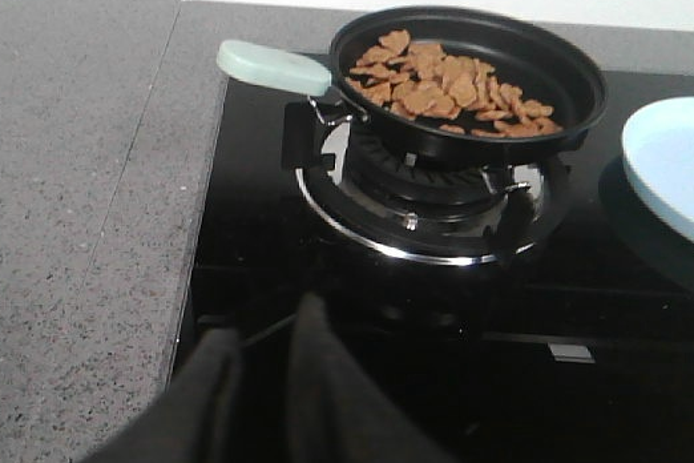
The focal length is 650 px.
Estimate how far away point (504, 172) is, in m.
0.359
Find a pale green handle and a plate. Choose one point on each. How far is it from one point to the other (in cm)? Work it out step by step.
Pale green handle: pixel (249, 63), depth ≈ 31.6 cm
Plate: pixel (664, 133), depth ≈ 47.8 cm
Offset across the image ≈ 29.5 cm
Depth offset = 47.8 − 31.6 = 16.2 cm
Total distance = √(offset across the image² + depth offset²) = √(29.5² + 16.2²) = 33.7 cm
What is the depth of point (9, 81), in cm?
52.6
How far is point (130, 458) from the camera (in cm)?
7.6
